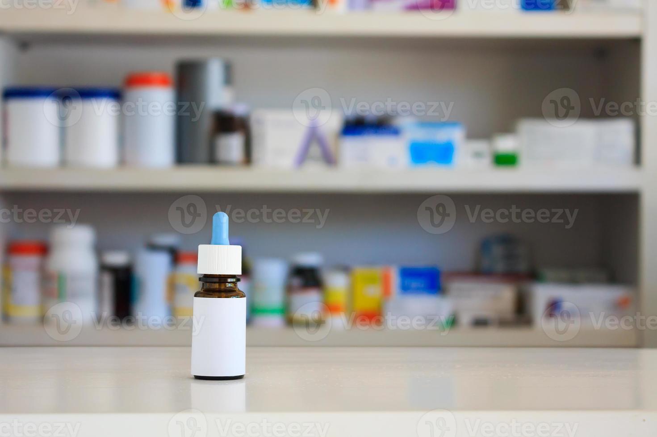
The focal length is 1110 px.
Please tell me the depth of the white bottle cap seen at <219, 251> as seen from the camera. 552 millimetres
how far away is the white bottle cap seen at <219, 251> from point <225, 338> 43 millimetres
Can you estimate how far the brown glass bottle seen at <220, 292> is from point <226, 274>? 10 millimetres
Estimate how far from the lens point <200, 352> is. 551 millimetres
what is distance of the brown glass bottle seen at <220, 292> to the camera 555 millimetres
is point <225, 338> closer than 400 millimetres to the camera no
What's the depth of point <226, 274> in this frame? 554 millimetres
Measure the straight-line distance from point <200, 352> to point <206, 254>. 49 millimetres
